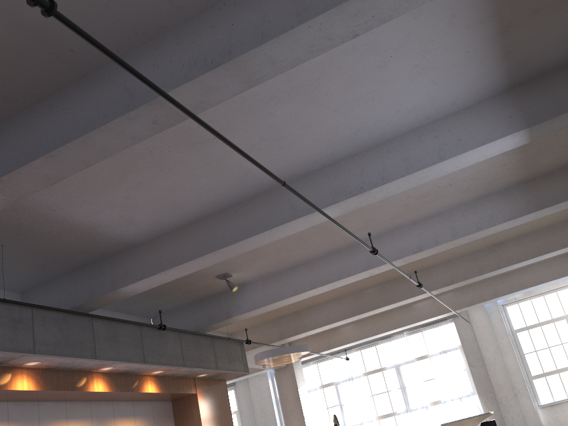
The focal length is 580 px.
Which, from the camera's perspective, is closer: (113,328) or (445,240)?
(113,328)

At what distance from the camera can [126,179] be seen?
20.2 feet

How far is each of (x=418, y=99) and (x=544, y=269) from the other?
926 centimetres

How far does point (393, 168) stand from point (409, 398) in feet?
39.4

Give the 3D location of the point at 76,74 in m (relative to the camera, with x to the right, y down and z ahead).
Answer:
(-1.60, -1.07, 4.60)

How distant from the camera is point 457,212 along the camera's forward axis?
29.3 feet

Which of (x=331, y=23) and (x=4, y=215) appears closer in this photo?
(x=331, y=23)

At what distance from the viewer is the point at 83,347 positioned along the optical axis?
25.0ft

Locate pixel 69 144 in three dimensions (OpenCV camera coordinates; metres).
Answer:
(-1.64, -0.52, 4.54)

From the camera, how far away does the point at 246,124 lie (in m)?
5.71

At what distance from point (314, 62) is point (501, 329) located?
13.3 metres

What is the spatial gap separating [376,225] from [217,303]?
130 inches

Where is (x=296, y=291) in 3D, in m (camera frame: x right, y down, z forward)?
(0.21, 1.33, 9.75)

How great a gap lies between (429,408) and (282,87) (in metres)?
13.7

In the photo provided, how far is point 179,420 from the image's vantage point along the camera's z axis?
1033 cm

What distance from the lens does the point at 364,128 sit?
245 inches

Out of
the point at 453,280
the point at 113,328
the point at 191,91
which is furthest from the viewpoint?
the point at 453,280

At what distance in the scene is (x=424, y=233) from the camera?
29.8 ft

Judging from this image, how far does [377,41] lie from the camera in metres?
4.97

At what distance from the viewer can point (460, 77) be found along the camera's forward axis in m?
5.72

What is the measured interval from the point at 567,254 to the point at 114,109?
12039 millimetres

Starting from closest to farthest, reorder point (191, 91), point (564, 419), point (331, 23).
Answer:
point (331, 23) < point (191, 91) < point (564, 419)

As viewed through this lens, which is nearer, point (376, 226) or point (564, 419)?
point (376, 226)
